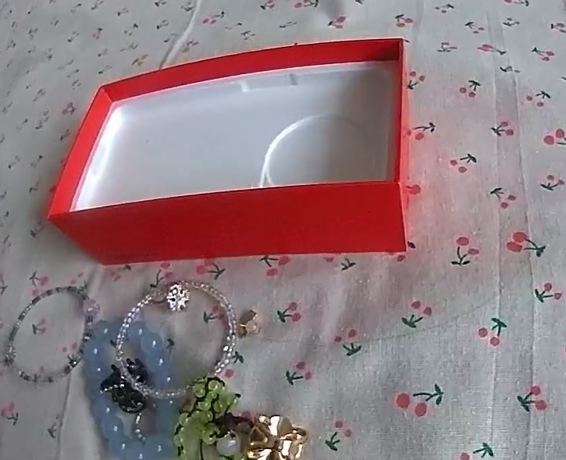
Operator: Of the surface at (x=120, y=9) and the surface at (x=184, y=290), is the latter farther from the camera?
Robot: no
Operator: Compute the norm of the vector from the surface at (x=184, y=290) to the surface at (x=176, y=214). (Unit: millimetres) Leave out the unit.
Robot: 47
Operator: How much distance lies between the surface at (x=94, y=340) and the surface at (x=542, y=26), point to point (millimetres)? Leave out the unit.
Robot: 350
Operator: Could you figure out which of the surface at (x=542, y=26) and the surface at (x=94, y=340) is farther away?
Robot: surface at (x=542, y=26)
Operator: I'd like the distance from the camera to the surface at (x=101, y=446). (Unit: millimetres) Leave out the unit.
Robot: 212
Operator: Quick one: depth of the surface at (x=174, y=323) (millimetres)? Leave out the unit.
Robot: 238
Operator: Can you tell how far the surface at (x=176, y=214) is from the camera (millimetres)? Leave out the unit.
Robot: 216
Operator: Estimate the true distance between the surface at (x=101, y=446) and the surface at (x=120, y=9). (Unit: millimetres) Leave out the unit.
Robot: 380
